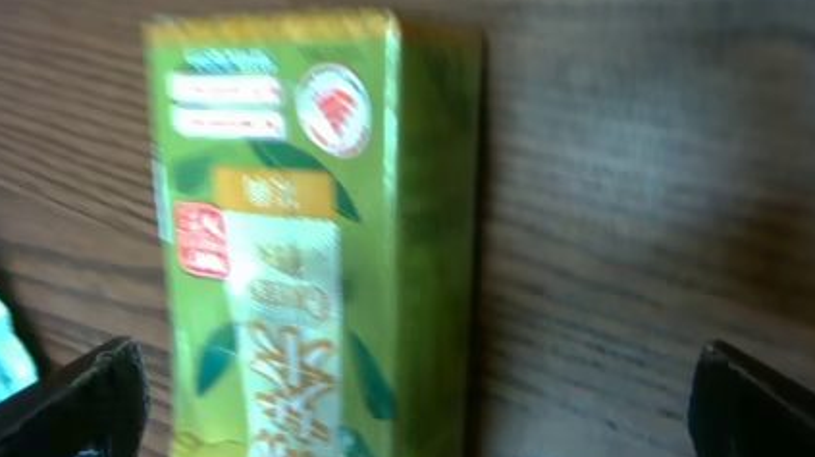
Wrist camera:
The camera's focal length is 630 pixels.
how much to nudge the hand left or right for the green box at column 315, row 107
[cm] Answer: 1.7 centimetres left
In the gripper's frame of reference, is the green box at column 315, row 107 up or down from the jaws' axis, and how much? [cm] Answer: 3.4 centimetres up
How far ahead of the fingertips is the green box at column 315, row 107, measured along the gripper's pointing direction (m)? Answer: ~0.026 metres
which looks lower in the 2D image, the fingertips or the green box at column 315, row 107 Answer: the fingertips
